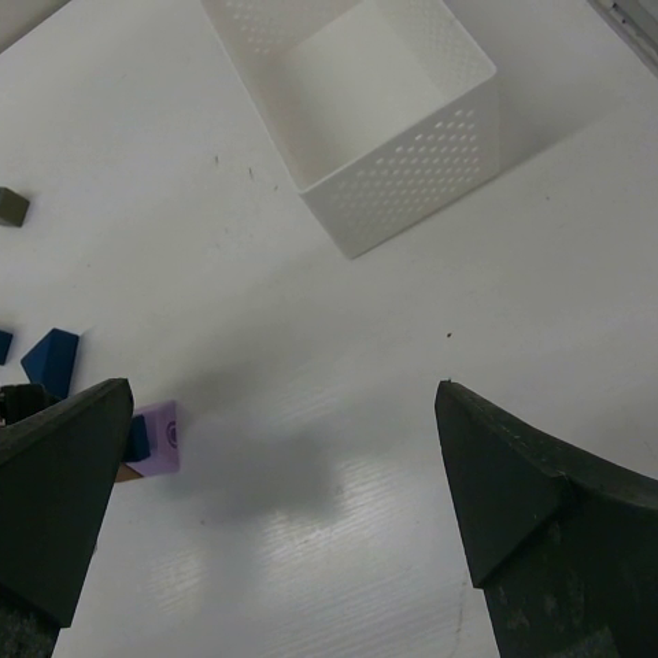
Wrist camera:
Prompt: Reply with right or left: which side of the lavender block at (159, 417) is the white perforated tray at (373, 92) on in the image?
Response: right

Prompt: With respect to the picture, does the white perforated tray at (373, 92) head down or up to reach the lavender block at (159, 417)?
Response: down

